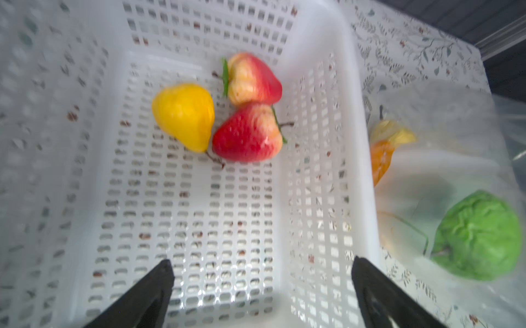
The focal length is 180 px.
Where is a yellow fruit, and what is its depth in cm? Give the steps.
Position in the image: (185, 113)
Endpoints: (171, 135), (206, 89)
Size in the image = sqrt((206 - 171)**2 + (135 - 89)**2) = 58 px
Real size ~ 5.2 cm
Depth = focal length * real size / size in the image = 180 * 5.2 / 58 = 16.1 cm
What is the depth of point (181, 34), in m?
0.200
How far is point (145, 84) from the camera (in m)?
0.208
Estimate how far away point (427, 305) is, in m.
0.275
